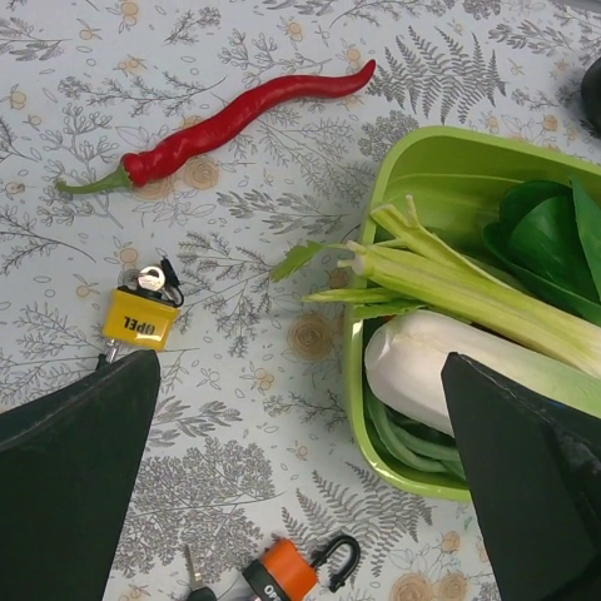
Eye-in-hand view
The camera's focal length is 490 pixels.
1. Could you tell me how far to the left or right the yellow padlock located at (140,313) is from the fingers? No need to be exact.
0.12 metres to the left
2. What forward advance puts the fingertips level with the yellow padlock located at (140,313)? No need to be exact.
0.13 metres
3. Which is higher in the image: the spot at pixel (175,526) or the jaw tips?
the jaw tips
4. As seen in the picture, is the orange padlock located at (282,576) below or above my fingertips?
below
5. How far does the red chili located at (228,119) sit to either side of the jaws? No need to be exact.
0.06 metres to the left
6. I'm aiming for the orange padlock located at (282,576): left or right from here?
left
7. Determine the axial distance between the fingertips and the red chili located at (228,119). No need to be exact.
0.28 metres
